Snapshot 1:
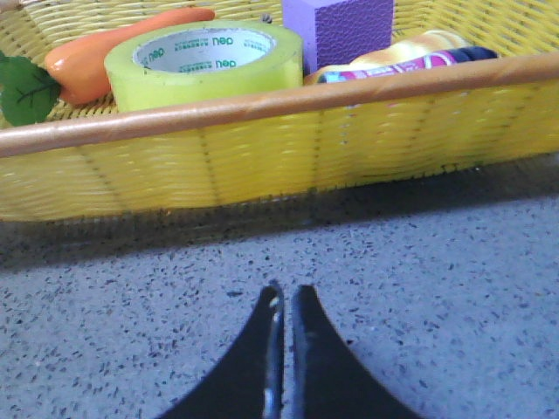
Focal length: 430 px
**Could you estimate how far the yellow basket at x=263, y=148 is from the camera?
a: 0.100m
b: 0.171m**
b

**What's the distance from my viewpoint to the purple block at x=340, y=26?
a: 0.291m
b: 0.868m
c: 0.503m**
a

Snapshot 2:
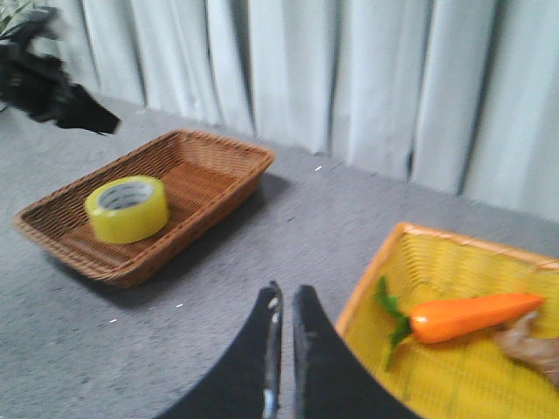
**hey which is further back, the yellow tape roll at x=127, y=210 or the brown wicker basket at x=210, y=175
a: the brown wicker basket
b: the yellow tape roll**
a

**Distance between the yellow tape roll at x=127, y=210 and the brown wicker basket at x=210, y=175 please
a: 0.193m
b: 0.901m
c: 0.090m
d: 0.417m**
a

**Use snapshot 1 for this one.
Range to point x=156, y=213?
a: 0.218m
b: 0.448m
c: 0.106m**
a

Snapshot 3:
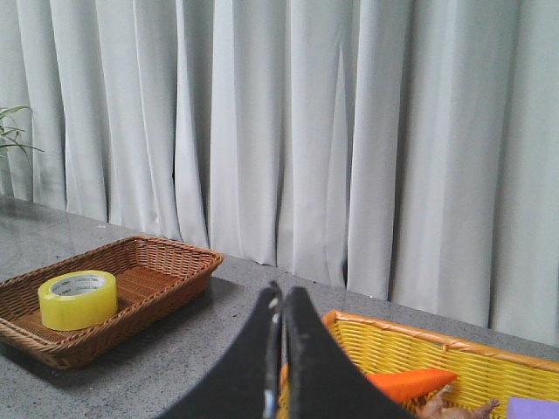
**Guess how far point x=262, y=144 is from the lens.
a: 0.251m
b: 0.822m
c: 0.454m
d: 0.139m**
b

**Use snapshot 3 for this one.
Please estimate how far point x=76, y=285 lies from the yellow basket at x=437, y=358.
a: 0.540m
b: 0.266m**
a

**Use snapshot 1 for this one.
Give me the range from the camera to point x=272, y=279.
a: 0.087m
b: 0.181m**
b

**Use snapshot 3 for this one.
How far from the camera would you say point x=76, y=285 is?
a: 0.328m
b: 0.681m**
b

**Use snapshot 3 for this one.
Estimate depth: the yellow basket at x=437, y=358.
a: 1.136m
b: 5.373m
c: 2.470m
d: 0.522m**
d

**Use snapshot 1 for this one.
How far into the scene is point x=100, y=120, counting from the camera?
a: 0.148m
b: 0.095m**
a

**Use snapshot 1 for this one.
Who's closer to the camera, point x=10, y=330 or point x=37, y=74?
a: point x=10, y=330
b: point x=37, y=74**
a

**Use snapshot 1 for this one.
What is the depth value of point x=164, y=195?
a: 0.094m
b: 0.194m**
b

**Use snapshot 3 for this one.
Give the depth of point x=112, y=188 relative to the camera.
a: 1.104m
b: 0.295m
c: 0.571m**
a

